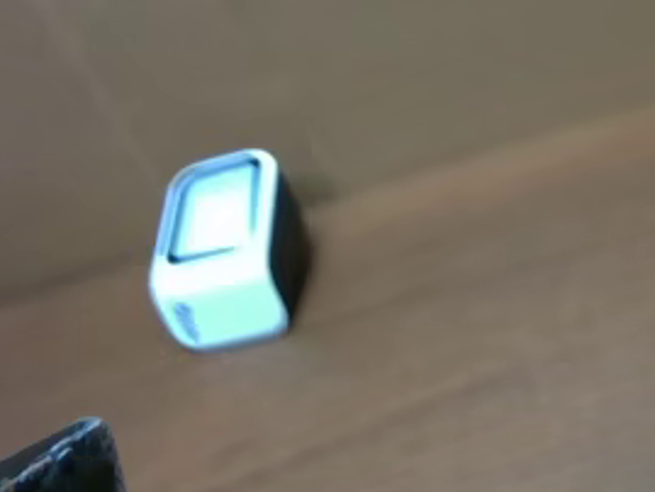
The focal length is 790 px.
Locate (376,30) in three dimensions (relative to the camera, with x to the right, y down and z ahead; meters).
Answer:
(0.039, -0.170, 0.619)

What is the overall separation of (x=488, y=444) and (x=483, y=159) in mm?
292

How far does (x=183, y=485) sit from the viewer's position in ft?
1.691

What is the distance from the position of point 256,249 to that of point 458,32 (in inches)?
9.06

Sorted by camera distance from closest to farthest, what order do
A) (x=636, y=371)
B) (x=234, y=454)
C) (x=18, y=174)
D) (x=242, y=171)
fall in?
(x=636, y=371) → (x=234, y=454) → (x=242, y=171) → (x=18, y=174)

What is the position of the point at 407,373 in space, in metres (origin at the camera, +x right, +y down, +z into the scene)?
(0.051, 0.079, 0.499)

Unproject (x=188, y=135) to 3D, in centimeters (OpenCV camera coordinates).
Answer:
(-11.2, -9.4, 69.6)

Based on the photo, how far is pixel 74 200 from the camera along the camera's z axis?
0.748 meters

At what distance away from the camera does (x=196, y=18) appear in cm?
63.3

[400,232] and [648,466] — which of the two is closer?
[648,466]

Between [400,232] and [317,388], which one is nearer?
[317,388]

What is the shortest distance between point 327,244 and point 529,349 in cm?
23.2

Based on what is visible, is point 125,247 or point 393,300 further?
point 125,247

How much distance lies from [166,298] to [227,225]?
6.4 centimetres

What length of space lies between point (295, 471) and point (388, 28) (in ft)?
1.101

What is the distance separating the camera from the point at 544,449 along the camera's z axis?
0.408 metres

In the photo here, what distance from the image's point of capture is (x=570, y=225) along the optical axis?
1.753 feet

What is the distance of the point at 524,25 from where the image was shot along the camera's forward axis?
23.59 inches

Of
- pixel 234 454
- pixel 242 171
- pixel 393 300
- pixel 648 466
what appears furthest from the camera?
pixel 242 171

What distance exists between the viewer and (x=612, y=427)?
39.8 cm

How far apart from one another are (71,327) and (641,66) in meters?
0.523

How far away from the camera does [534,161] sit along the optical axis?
0.617m

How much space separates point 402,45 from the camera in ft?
2.044
